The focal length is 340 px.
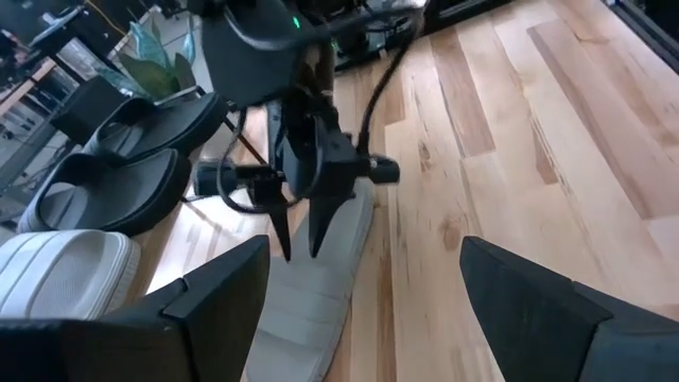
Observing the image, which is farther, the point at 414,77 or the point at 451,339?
the point at 414,77

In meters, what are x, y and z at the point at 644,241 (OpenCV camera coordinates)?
(0.248, 0.039, 0.279)

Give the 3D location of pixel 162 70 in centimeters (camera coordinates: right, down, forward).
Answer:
(-28.7, -19.8, 54.7)

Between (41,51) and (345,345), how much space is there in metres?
4.597

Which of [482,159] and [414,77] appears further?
[414,77]

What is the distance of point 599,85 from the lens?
39.0 cm

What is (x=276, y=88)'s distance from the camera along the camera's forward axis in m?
0.225

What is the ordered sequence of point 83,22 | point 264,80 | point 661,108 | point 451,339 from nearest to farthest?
point 264,80
point 451,339
point 661,108
point 83,22

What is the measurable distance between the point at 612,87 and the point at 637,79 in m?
0.023

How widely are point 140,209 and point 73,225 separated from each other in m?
0.115

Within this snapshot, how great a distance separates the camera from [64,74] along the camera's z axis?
3497mm

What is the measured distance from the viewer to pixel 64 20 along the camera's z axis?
3.560 m

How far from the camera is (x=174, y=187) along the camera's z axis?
0.323 metres

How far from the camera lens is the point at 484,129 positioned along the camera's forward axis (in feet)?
1.396

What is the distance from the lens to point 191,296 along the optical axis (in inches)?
2.57

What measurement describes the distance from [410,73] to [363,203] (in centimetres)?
27.8

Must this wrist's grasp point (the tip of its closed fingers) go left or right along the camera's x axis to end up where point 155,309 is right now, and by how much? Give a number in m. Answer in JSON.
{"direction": "left", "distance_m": 0.043}

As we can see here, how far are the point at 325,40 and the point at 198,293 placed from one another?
0.167m

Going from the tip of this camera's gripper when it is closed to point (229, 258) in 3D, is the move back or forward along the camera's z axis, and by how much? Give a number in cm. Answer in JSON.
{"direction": "back", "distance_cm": 2.5}

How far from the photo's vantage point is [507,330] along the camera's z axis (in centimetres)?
8.2

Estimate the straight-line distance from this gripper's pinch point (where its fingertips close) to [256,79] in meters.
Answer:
0.167

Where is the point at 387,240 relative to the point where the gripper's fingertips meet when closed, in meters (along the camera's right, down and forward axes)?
(0.042, 0.033, 0.280)

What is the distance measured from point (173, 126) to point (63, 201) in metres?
0.156

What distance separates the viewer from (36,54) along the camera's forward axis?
3.388 meters

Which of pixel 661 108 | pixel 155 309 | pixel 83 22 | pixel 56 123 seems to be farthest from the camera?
pixel 83 22

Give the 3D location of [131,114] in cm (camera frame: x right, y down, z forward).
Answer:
(-28.3, -10.8, 45.7)

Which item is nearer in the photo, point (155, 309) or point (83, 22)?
point (155, 309)
